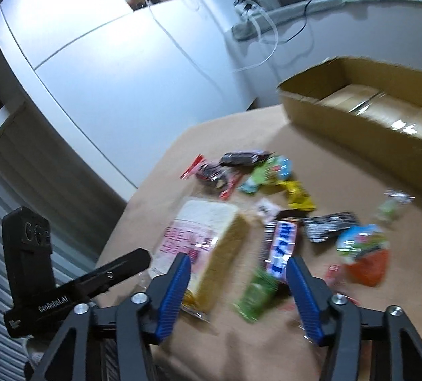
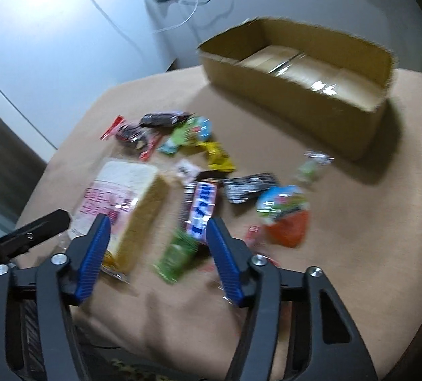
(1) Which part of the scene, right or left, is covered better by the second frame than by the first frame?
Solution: right
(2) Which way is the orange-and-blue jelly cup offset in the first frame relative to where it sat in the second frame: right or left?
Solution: right
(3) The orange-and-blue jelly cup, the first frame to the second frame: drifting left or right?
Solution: left
